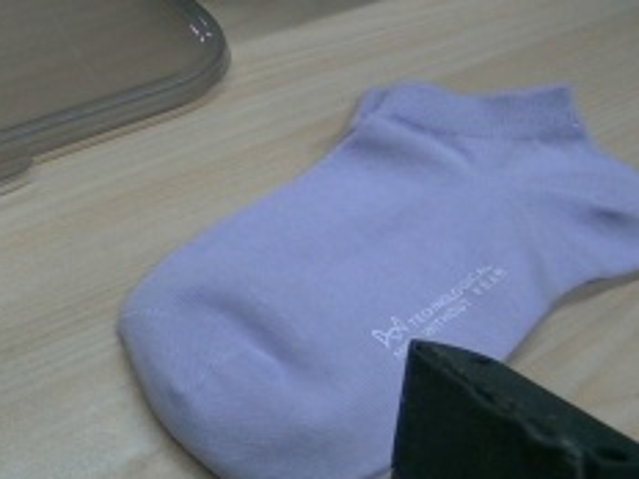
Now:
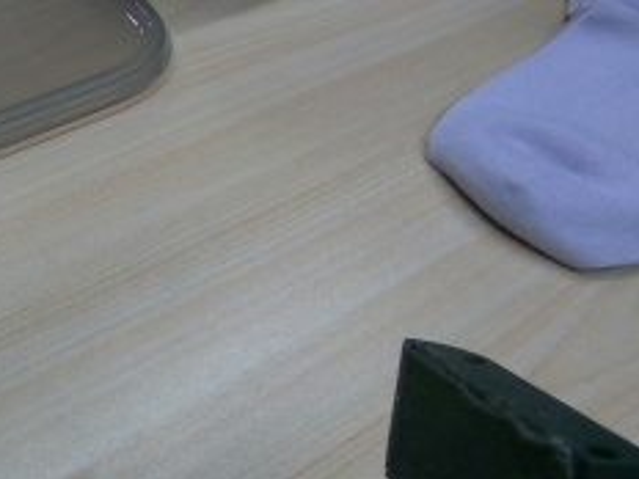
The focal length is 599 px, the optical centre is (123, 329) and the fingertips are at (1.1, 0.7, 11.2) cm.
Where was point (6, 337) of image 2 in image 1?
[68, 325]
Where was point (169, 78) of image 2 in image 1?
[226, 86]
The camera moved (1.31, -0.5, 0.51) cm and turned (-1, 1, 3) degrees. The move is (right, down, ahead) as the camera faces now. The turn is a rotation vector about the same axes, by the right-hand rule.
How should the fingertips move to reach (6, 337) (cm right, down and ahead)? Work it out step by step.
In image 1: (68, 325)
Lens distortion: small
Corrected for the turn = (68, 325) rotated by (1, -1, -3) degrees = (57, 318)
Shift in x = 57 - 6 = 51 px
Pixels from centre = 57 - 123 = -66 px
Depth = (focal length * move right - pixels from centre * move ahead) / shift = (599 * 1.31 - (-66) * 0.51) / 51 = (784.69 - (-33.66)) / 51 = 818.35 / 51 = 16.0 cm
Right of the camera = (x - centre x) * depth / focal length = (6 - 123) * 16.0 / 599 = -3.1 cm
Down from the camera = (y - centre y) * depth / focal length = (337 - 329) * 16.0 / 599 = 0.2 cm
From the fingertips = (right, down, depth) - fingertips = (-3.1, 0.2, 16.0) - (1.1, 0.7, 11.2) = (-4.2, -0.5, 4.8) cm
Between the fingers? no
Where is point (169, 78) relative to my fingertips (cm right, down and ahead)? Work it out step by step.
In image 1: (226, 86)
Lens distortion: small
Corrected for the turn = (226, 86) rotated by (1, -1, -3) degrees = (203, 70)
Shift in x = 203 - 169 = 34 px
Pixels from centre = 203 - 123 = 80 px
Depth = (focal length * move right - pixels from centre * move ahead) / shift = (599 * 1.31 - 80 * 0.51) / 34 = (784.69 - 40.8) / 34 = 743.89 / 34 = 21.9 cm
Right of the camera = (x - centre x) * depth / focal length = (169 - 123) * 21.9 / 599 = 1.7 cm
Down from the camera = (y - centre y) * depth / focal length = (78 - 329) * 21.9 / 599 = -9.2 cm
From the fingertips = (right, down, depth) - fingertips = (1.7, -9.2, 21.9) - (1.1, 0.7, 11.2) = (0.6, -9.9, 10.7) cm
Between the fingers? no
